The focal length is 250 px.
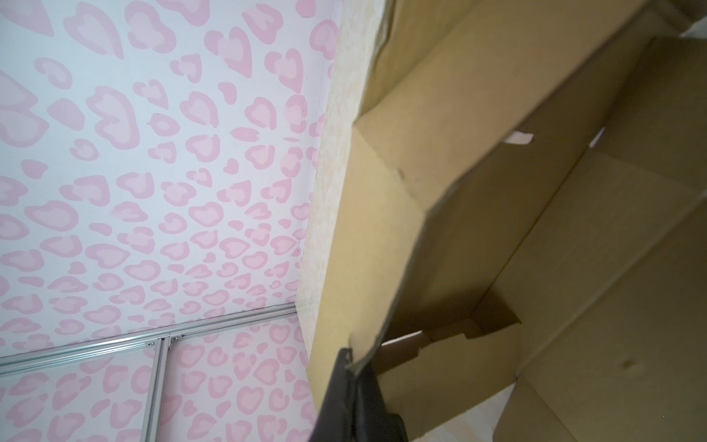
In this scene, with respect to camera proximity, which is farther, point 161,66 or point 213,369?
point 213,369

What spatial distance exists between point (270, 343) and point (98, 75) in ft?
2.456

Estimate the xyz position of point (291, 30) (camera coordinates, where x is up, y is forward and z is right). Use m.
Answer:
(0.324, 0.445, -0.109)

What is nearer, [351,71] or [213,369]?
[351,71]

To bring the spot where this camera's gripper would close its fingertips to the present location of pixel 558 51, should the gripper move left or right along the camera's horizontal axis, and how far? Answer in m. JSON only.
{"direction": "right", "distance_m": 0.044}

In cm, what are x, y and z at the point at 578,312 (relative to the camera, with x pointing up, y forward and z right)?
(-5.4, 15.8, 14.5)

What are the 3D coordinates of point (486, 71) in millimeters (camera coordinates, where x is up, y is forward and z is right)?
(34, 60, 33)

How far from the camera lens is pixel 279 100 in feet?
1.660

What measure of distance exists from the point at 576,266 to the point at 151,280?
32.85 inches

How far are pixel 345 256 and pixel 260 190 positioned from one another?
56.6cm

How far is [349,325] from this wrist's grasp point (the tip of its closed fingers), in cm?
1.5

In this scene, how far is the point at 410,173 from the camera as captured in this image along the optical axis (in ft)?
0.200

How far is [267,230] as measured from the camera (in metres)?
0.685

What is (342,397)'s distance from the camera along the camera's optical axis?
69mm

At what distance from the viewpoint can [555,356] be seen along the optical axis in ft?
0.551

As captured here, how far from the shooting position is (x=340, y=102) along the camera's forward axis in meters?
0.447

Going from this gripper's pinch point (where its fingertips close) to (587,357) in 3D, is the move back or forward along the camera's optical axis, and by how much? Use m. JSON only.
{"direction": "forward", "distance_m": 0.059}

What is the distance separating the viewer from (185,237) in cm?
61.1

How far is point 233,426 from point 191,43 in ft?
2.676

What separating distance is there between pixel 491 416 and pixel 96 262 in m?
0.794

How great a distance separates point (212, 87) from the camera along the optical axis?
0.455m

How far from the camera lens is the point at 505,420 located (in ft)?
0.644

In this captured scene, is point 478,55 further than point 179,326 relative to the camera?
No

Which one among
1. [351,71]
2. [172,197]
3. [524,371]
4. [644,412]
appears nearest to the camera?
[644,412]

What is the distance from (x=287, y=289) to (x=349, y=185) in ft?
2.746

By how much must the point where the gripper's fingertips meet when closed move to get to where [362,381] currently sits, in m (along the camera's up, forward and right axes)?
(0.006, -0.019, 0.004)

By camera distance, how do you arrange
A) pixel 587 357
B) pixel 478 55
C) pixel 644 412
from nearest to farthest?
pixel 478 55 < pixel 644 412 < pixel 587 357
